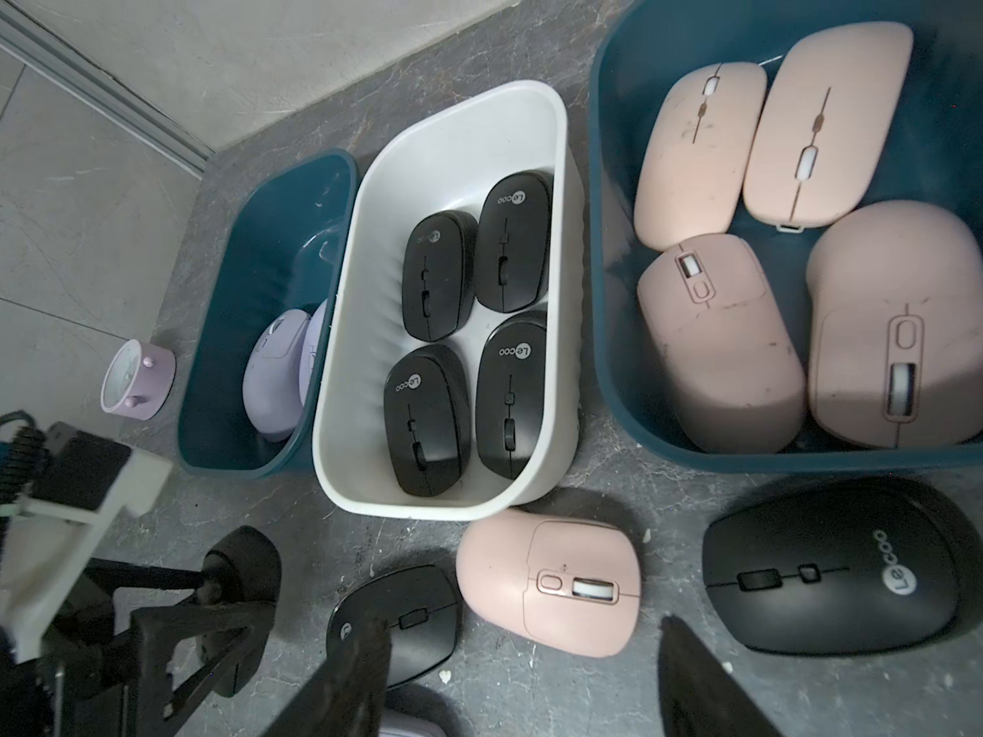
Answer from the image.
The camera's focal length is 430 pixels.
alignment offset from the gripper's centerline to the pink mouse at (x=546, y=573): right by 0.9 centimeters, down by 8.1 centimeters
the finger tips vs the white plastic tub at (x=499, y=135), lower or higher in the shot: lower
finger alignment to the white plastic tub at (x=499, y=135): left by 2.0 centimeters, up by 9.9 centimeters
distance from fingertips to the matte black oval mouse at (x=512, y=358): 17.0 centimeters
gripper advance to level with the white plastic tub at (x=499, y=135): 26.7 centimeters
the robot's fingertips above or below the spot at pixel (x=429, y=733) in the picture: above
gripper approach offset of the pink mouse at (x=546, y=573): 8.8 centimeters
